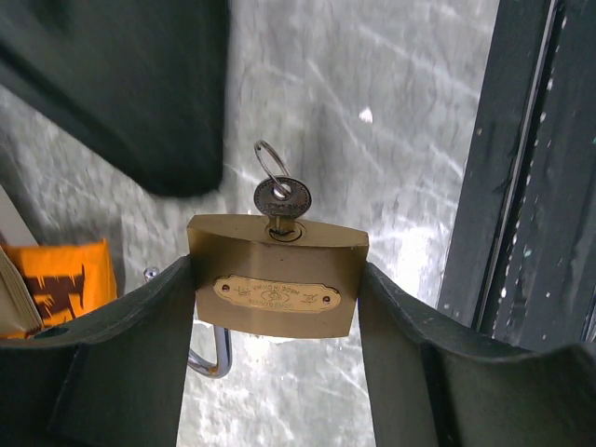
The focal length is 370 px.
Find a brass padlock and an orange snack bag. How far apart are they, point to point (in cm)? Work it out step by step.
Brass padlock: pixel (277, 275), depth ≈ 13.5 cm
Orange snack bag: pixel (69, 278), depth ≈ 24.6 cm
Offset across the image ≈ 14.9 cm
Depth offset = 24.6 - 13.5 = 11.1 cm
Total distance = √(offset across the image² + depth offset²) = √(14.9² + 11.1²) = 18.6 cm
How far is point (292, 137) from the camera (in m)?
0.259
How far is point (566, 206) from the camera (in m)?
0.243
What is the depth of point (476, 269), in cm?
26.1
